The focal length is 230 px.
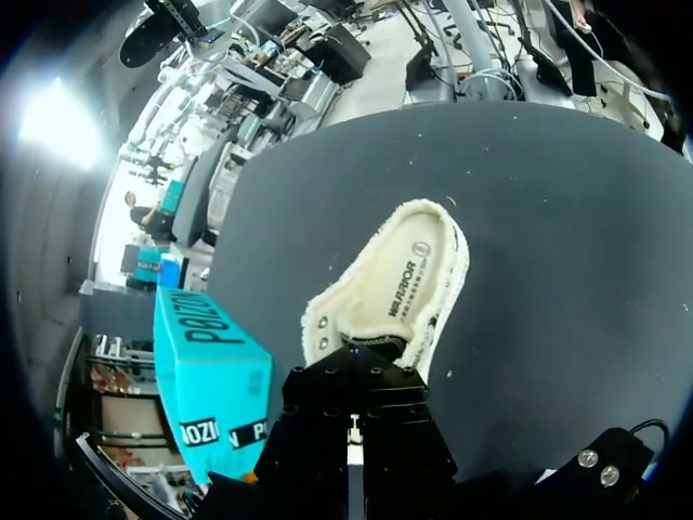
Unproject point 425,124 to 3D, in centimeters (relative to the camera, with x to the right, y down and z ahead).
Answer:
(9.1, -18.0, 24.0)

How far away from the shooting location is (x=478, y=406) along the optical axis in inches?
6.03

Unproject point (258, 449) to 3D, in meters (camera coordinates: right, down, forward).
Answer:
(-0.178, 0.343, 0.300)

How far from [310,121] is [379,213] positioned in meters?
1.884

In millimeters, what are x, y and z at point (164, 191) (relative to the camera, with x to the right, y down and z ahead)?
(-2207, -877, 1883)

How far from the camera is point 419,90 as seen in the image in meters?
0.762

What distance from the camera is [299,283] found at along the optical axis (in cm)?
31.6

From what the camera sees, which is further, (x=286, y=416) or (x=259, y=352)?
(x=259, y=352)

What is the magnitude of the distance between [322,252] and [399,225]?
0.138 metres

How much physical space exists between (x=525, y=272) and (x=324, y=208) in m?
0.262

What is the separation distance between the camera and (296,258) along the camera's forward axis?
0.330m

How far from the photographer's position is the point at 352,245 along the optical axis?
0.271 metres

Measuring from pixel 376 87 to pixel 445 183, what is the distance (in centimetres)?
177.8

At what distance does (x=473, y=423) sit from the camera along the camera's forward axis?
0.150m

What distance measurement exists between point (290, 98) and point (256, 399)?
1959 millimetres

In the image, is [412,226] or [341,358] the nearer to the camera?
[341,358]

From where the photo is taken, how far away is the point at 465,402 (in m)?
0.161

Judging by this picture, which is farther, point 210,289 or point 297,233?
point 210,289

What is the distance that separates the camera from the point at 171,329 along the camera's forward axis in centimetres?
26.0

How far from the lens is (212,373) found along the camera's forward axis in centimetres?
23.9

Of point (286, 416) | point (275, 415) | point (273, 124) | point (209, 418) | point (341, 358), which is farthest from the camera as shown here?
point (273, 124)

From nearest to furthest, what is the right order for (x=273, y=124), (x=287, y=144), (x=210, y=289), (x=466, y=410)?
(x=466, y=410) < (x=287, y=144) < (x=210, y=289) < (x=273, y=124)

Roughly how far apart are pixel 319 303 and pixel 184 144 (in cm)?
418.0
